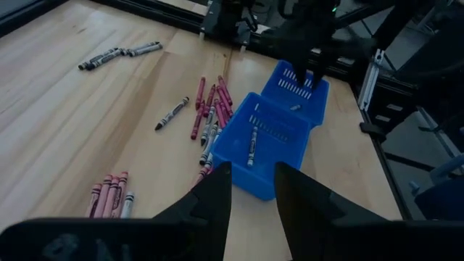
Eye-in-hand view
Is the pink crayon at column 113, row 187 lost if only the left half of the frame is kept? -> no
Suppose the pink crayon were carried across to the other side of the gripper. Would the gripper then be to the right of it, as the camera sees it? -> no
